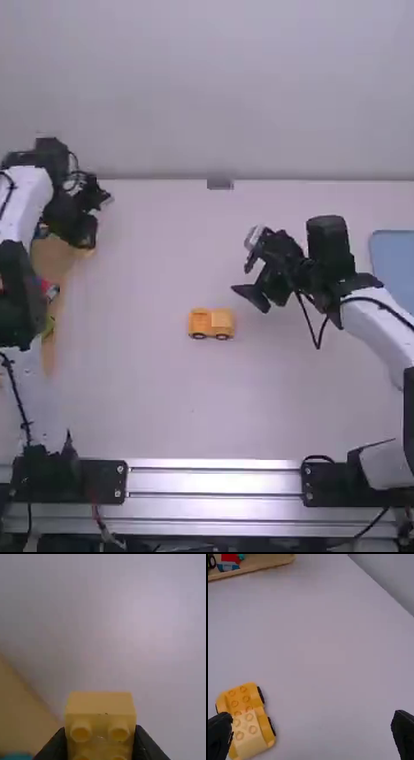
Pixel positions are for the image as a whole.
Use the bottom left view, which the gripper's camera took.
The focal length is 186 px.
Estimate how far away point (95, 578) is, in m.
0.164
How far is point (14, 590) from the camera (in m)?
0.164
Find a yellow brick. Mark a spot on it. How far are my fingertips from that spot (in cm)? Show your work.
Where the fingertips would meet: at (100, 736), depth ≈ 9.5 cm
Yellow brick: at (100, 707), depth ≈ 8.5 cm
Forward = object depth - fingertip depth = 8.5 - 9.5 = -1.0 cm
Right of the fingertips ≈ 0.0 cm
Down from the fingertips ≈ -1.7 cm
Total distance = sqrt(forward^2 + right^2 + down^2) = sqrt((-1.0)^2 + 0.0^2 + (-1.7)^2) = 2.0 cm
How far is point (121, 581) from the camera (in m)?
0.165
